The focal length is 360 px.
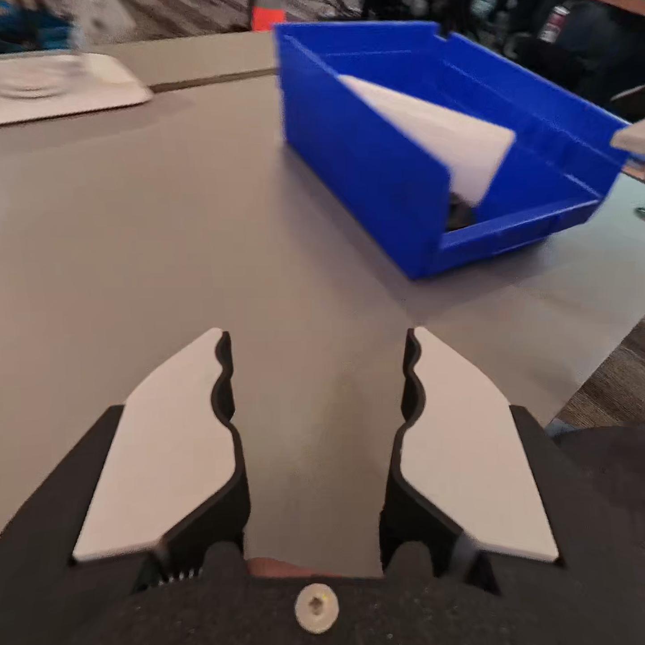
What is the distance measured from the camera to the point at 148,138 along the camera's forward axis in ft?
1.38

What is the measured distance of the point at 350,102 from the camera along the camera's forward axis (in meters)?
0.31

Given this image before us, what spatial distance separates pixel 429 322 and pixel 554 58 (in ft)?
6.77

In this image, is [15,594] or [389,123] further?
[389,123]

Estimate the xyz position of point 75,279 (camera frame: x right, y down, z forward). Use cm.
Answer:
(-18.6, -3.0, 27.5)

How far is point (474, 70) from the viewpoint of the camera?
432mm

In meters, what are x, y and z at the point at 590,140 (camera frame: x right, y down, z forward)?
(0.241, -0.161, 0.345)

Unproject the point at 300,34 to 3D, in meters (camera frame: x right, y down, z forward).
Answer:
(-0.023, -0.285, 0.394)

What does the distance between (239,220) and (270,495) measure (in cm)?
24.7

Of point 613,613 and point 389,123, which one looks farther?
point 389,123

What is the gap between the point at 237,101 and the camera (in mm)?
510

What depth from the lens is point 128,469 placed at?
0.07 m

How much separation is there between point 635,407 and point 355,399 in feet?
4.21

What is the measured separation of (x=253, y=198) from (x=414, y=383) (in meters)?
0.32

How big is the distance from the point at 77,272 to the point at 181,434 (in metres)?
0.26

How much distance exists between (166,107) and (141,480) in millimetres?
524

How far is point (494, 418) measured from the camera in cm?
8.3

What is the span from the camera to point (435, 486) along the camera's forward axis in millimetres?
67

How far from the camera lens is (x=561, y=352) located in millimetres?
284

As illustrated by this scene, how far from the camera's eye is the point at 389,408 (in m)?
0.23
